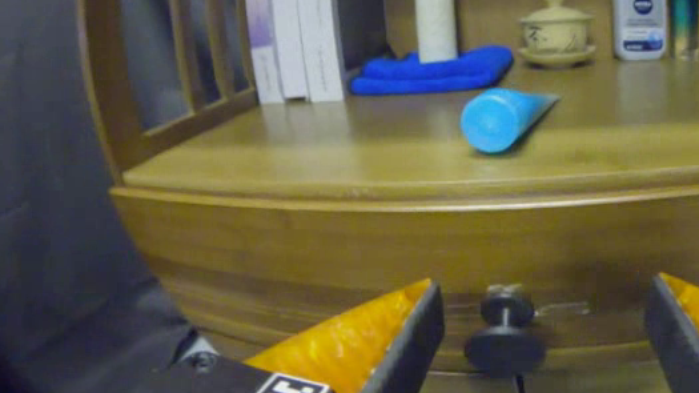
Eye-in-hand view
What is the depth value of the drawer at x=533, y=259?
roughly 176 mm

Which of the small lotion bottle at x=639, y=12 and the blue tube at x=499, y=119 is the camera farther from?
the small lotion bottle

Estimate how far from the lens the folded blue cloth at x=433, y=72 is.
roughly 356 mm

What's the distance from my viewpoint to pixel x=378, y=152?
roughly 240 mm

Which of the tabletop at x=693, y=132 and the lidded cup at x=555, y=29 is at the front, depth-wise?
the tabletop

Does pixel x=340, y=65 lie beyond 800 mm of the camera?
nope

